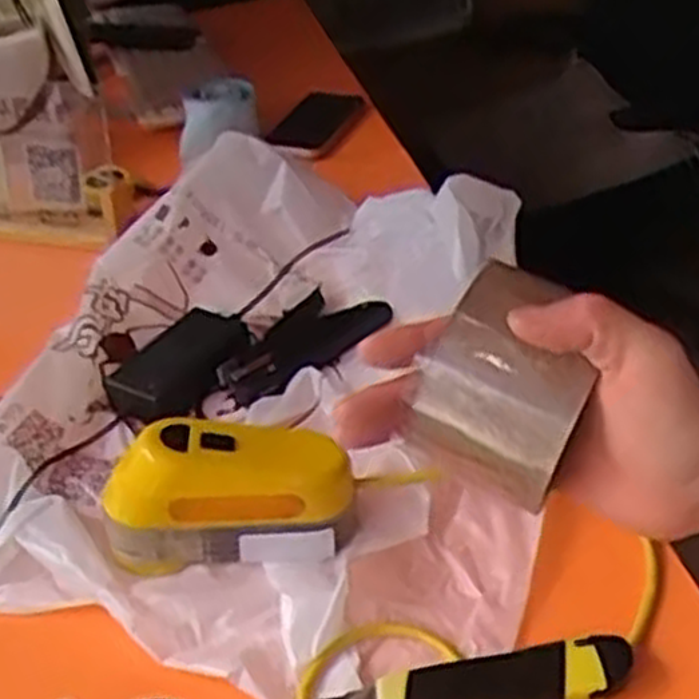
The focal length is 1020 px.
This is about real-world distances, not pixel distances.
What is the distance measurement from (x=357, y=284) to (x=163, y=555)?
1.091ft

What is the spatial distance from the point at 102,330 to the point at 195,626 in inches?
12.38

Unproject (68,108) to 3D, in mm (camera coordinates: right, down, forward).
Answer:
(-281, -241, 1032)

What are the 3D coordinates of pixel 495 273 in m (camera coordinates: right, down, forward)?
(0.059, -0.031, 0.411)

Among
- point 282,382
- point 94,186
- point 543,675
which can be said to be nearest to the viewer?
point 543,675

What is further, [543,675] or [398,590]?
[398,590]

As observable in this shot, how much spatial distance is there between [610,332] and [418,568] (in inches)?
13.01

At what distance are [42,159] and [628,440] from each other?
2.570 feet

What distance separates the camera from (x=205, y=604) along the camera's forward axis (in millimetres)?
622

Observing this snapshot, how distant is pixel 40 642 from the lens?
0.63 metres

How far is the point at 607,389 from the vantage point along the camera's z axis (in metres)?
0.38

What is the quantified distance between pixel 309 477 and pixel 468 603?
12.5 cm

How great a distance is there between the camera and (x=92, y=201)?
1.04 meters

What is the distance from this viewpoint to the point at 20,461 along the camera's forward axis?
70.5 centimetres

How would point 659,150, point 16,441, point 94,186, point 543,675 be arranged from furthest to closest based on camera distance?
point 659,150 > point 94,186 > point 16,441 > point 543,675

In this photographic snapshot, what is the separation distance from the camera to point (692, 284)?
1.91 m

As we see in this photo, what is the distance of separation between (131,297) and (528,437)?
555 millimetres

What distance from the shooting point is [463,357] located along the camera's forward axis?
39.4 cm

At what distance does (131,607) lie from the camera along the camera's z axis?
61.0cm

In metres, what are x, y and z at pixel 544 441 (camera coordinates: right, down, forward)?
(0.074, 0.035, 0.387)

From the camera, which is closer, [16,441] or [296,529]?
[296,529]

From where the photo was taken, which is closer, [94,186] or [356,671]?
[356,671]

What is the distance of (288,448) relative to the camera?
642 mm
